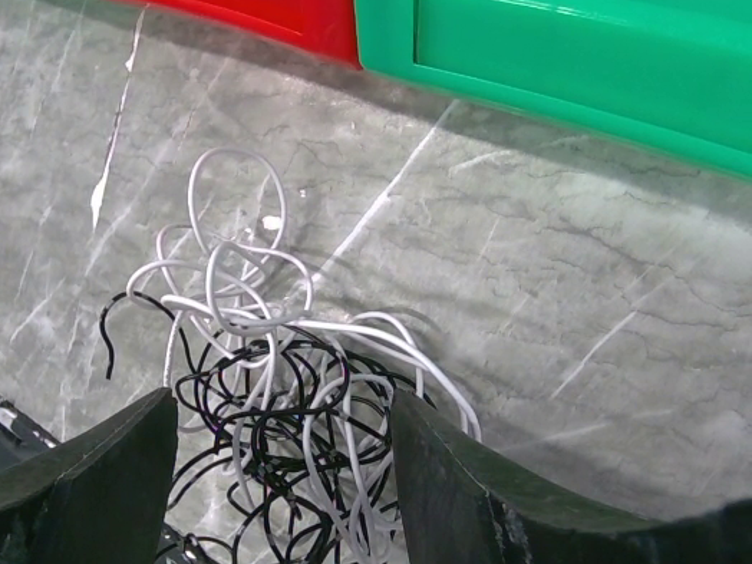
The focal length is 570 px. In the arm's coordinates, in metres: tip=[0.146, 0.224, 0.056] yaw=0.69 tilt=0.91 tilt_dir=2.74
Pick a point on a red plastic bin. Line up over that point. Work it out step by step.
Red plastic bin: at (310, 19)
Where the gripper would land: (337, 384)
Gap right in the picture ≈ 0.006 m (as if seen from straight overhead; perspective puts the point's pixel left of the landing spot)
Gap up in the picture ≈ 0.096 m
Picture right, in the arm's axes = (cos(yaw), sin(yaw)) = (cos(0.69), sin(0.69)) = (0.771, 0.637)
Picture up, in the arm's axes = (-sin(yaw), cos(yaw)) = (-0.637, 0.771)
Move = gap right × picture right + gap up × picture up = 0.006 × (0.771, 0.637) + 0.096 × (-0.637, 0.771) = (-0.057, 0.078) m
New position = tip + move = (0.146, 0.224) + (-0.057, 0.078) = (0.089, 0.302) m
Length of the move = √((-0.057)² + 0.078²) = 0.097 m
Lined up before the move (within 0.02 m)? 0.097 ≥ 0.02, so no
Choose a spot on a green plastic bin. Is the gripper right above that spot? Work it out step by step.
Green plastic bin: at (647, 68)
Where the gripper would land: (337, 384)
Gap right in the picture ≈ 0.079 m
Gap up in the picture ≈ 0.072 m
Picture right, in the arm's axes = (cos(yaw), sin(yaw)) = (cos(0.69), sin(0.69)) = (0.771, 0.637)
Picture up, in the arm's axes = (-sin(yaw), cos(yaw)) = (-0.637, 0.771)
Move = gap right × picture right + gap up × picture up = 0.079 × (0.771, 0.637) + 0.072 × (-0.637, 0.771) = (0.015, 0.106) m
New position = tip + move = (0.146, 0.224) + (0.015, 0.106) = (0.161, 0.330) m
Length of the move = √(0.015² + 0.106²) = 0.107 m
Lined up (within 0.02 m)? 0.107 ≥ 0.02, so no
